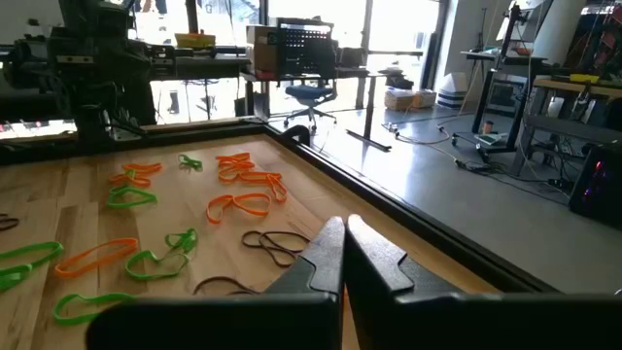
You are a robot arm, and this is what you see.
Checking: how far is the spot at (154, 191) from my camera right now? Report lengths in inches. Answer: 19.7 inches.
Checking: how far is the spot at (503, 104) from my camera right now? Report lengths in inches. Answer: 170.2 inches.
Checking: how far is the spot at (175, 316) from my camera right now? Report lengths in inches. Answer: 1.4 inches.
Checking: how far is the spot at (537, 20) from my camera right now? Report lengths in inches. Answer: 103.2 inches.
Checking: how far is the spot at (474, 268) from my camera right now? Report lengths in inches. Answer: 14.1 inches.
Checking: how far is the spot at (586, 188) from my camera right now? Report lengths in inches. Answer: 86.7 inches.
